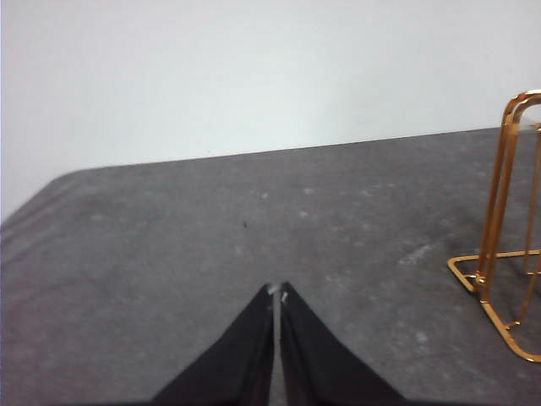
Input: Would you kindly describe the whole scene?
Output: A mostly empty, dark grey speckled surface stretches across the view, with a plain pale background behind it. A shiny copper or gold-toned wire object stands at the right edge, cut off by the frame. Dark, blurry gripper parts reach in from the bottom centre.
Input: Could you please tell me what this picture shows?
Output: It shows a dark grey surface against a pale wall, with a copper-coloured wire frame partly in view on the right and the dark tips of a gripper at the bottom.
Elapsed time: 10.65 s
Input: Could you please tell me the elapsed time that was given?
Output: 10.65 s
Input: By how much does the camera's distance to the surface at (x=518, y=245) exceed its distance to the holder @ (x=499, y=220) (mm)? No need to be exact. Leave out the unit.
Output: 104
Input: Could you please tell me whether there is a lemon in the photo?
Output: No, there is no lemon in view.
